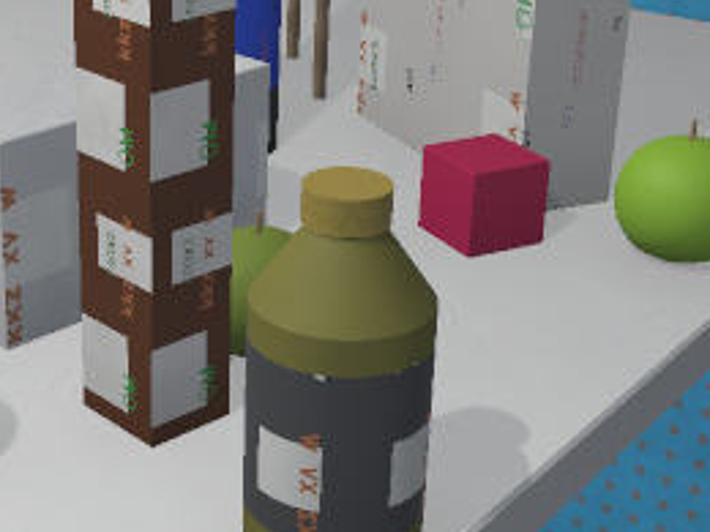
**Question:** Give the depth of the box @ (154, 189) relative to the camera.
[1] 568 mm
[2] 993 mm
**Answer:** [1]

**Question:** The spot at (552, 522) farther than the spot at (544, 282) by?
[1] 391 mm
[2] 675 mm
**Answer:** [2]

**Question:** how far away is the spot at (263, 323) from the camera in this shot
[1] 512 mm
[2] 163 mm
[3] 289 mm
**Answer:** [1]

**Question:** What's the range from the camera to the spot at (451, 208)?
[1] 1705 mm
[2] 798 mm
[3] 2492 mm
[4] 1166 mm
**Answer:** [2]

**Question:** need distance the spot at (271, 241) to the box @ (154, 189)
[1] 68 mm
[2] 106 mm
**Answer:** [2]

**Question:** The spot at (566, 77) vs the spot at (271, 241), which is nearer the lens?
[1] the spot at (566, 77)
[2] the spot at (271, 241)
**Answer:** [2]

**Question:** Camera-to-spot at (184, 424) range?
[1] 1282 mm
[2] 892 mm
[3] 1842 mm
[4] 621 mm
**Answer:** [4]

